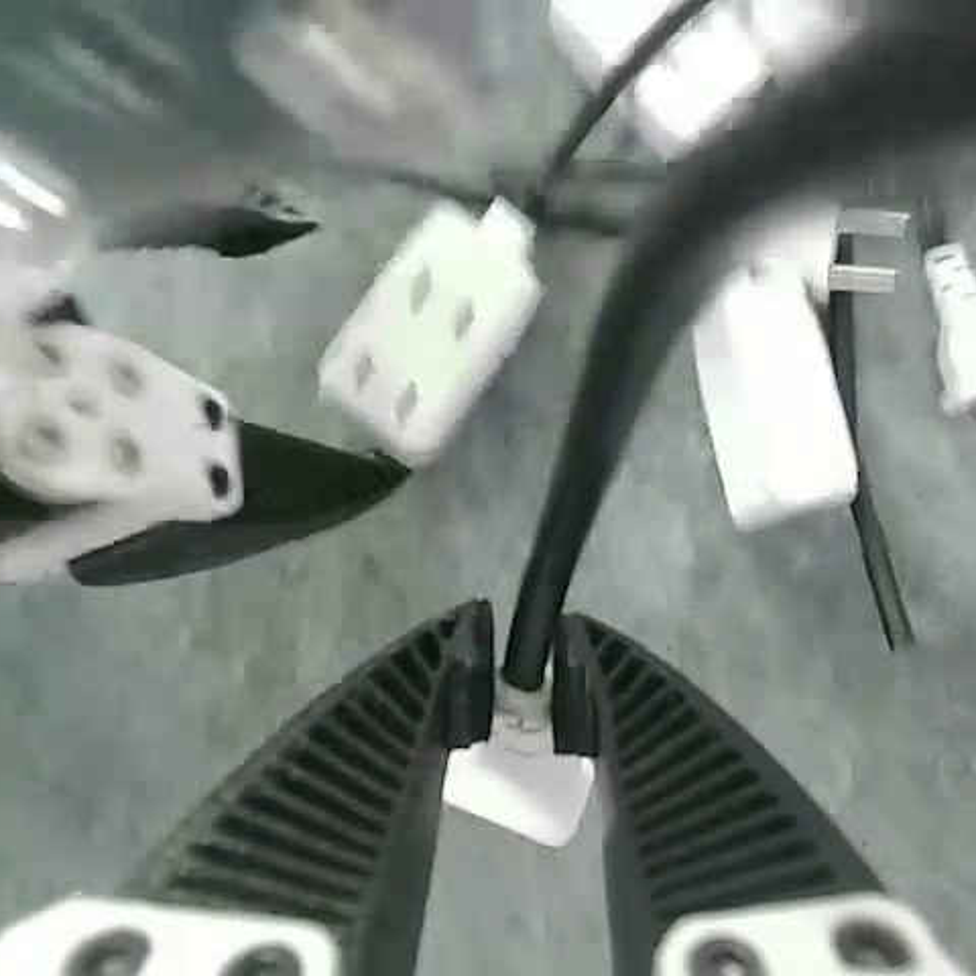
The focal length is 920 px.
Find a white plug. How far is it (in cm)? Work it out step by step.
Pixel: (444, 314)
Edges: (366, 426), (518, 209)
Size in pixels = √((518 - 366)² + (426 - 209)²) = 265 px
Actual size ≈ 6.7 cm
Distance = focal length · actual size / size in pixels = 920 · 6.7 / 265 = 23.3 cm
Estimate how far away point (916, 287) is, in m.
0.234
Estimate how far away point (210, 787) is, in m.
0.227
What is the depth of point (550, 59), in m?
0.240
